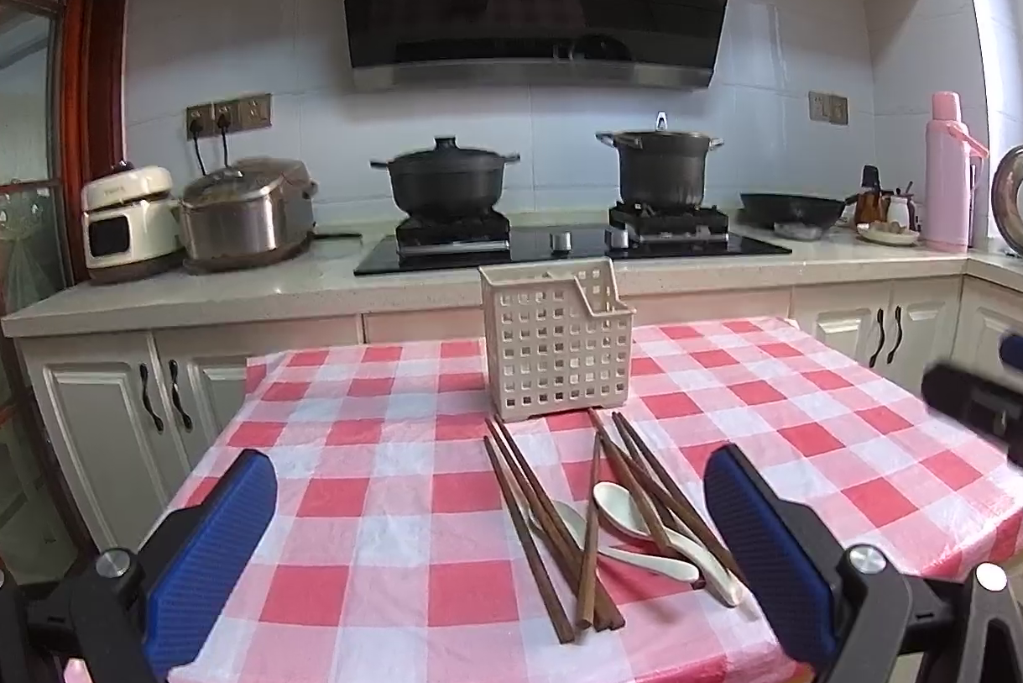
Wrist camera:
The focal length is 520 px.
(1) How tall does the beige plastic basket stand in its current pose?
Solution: 14.9cm
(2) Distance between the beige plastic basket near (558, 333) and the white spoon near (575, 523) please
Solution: 20.6cm
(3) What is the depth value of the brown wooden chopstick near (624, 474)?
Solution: 41.5cm
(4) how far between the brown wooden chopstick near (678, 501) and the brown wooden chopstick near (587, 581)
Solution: 12.9cm
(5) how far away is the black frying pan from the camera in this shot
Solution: 119.1cm
